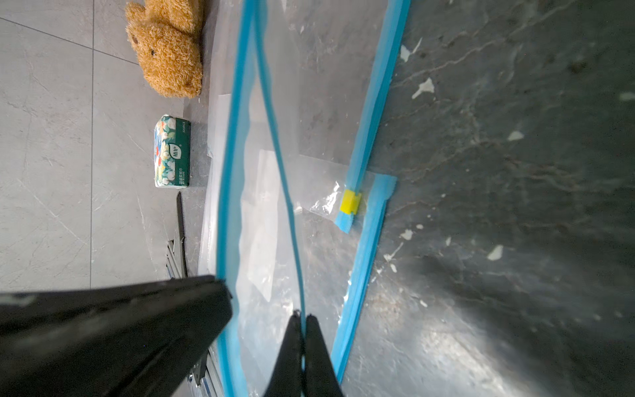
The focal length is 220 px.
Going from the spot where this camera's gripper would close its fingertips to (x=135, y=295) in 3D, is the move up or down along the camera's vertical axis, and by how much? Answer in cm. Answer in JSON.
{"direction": "up", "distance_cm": 2.4}

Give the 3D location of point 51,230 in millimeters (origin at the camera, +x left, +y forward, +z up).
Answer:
(589, 514, -68)

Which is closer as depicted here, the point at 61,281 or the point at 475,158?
the point at 475,158

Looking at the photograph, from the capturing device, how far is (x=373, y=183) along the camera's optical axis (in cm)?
13.6

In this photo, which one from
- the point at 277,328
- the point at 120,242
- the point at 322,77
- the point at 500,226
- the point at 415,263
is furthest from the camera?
the point at 120,242

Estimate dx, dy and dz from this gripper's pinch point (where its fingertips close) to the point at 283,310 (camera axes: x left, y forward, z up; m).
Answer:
(0.022, 0.116, -0.048)

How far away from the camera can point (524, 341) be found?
86 mm

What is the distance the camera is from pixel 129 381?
0.06 metres

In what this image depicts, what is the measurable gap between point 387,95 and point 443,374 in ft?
0.46

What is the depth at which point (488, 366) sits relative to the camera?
94 millimetres

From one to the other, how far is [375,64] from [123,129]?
25.71 inches

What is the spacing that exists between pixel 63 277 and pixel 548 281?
839mm

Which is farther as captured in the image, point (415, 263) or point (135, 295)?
point (415, 263)

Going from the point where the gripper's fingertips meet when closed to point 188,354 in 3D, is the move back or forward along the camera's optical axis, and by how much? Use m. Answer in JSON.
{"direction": "back", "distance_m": 0.025}

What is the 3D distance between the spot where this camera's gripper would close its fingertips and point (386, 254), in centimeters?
6.2

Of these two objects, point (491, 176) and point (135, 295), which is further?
point (491, 176)

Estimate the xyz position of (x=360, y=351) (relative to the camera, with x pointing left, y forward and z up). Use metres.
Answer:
(-0.036, 0.143, -0.092)

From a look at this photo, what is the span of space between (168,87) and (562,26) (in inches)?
20.34

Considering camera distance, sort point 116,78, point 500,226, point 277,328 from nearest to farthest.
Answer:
point 500,226 < point 277,328 < point 116,78

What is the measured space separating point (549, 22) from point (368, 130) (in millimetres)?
78

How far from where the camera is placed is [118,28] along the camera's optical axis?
509 mm

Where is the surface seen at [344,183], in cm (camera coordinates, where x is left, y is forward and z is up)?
(-2.6, 15.4, 1.0)

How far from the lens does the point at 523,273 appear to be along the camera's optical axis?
86 millimetres

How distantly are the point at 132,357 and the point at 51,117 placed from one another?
2.238 feet

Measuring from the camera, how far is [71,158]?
0.51m

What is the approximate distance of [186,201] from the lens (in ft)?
1.70

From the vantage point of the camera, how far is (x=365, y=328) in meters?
0.14
